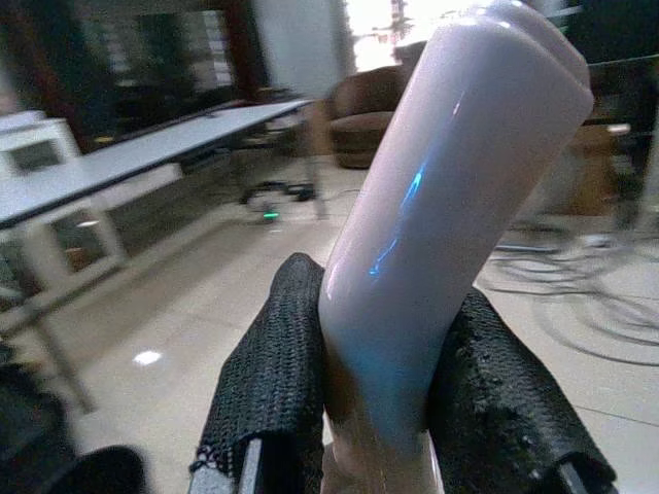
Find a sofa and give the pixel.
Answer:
(371, 113)

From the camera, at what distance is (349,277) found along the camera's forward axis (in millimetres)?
71

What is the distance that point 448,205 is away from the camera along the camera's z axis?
0.206 feet

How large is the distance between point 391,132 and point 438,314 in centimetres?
3.1

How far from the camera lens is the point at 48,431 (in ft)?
3.103

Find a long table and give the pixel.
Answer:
[143,153]

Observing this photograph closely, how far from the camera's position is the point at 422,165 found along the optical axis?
0.210 ft

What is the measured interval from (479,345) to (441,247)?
16 mm

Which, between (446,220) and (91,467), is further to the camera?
(91,467)

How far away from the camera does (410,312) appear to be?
0.211 ft

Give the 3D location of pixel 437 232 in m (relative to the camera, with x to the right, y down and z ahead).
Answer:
(0.016, -0.002, 0.063)

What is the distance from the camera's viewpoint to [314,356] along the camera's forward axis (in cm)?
6.7

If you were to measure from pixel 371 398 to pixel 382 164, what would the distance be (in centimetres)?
4.0

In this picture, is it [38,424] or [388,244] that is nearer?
[388,244]

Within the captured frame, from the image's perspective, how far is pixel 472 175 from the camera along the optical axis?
0.062 m

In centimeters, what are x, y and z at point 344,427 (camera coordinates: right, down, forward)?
(0.3, 3.5, 7.7)

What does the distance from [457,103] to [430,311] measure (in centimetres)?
3.2

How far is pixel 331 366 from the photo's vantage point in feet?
0.241

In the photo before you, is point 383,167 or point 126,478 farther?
point 126,478
